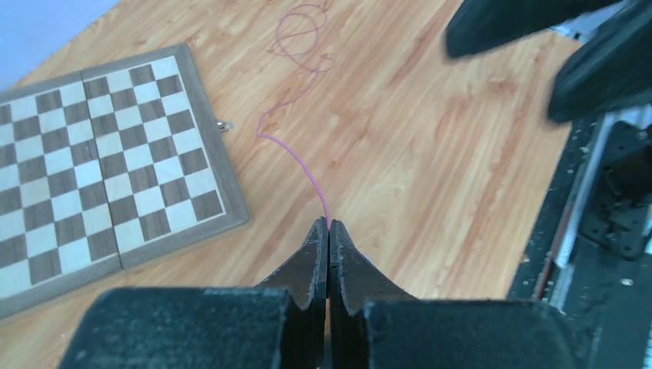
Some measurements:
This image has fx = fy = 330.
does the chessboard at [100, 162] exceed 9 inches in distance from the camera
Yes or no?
yes
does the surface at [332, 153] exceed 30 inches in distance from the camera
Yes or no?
no
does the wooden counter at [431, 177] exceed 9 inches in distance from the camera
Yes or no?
yes
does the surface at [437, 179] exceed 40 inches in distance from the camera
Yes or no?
no
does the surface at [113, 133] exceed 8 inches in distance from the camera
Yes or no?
yes
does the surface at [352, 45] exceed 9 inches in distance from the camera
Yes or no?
yes
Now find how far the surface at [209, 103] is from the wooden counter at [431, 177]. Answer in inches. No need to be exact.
12 inches
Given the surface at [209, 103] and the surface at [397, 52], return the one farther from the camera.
the surface at [397, 52]
